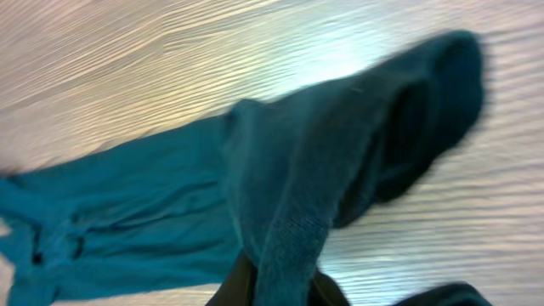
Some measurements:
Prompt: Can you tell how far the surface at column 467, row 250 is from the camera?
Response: 249 mm

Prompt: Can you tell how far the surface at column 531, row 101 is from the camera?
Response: 226 mm

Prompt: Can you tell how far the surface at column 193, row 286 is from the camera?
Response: 336 mm

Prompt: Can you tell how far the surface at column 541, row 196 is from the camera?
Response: 229 mm

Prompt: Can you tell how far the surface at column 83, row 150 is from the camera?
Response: 375 mm

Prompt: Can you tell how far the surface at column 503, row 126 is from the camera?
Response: 233 mm

